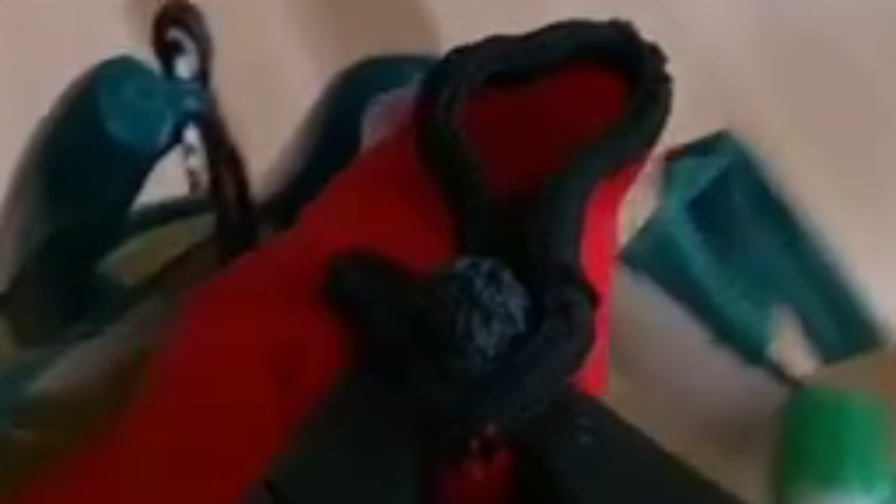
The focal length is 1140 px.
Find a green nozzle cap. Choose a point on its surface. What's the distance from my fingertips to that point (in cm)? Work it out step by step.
Where the fingertips would meet: pixel (460, 378), depth: about 10.9 cm
Green nozzle cap: pixel (838, 442), depth: about 14.3 cm
Ahead = object depth - fingertip depth = 14.3 - 10.9 = 3.4 cm
Right of the fingertips: about 5.1 cm
Down from the fingertips: about 1.4 cm
Distance = sqrt(ahead^2 + right^2 + down^2) = sqrt(3.4^2 + 5.1^2 + 1.4^2) = 6.3 cm
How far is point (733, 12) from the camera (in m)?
0.380
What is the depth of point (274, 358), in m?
0.112
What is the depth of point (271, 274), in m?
0.115
